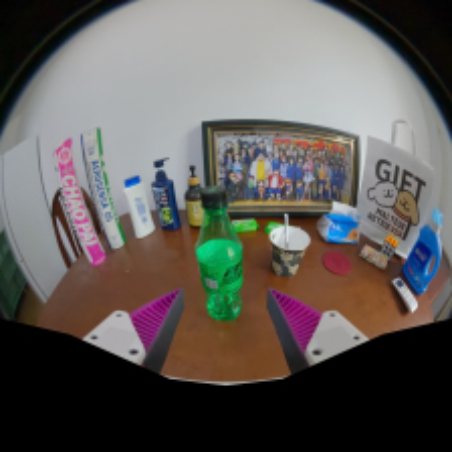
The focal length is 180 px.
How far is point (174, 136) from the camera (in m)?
0.596
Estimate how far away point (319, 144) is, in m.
0.539
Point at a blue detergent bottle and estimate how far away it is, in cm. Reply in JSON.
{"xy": [162, 186], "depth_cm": 51.7}
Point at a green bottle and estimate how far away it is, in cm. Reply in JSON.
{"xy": [218, 249], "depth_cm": 21.6}
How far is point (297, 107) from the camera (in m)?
0.515
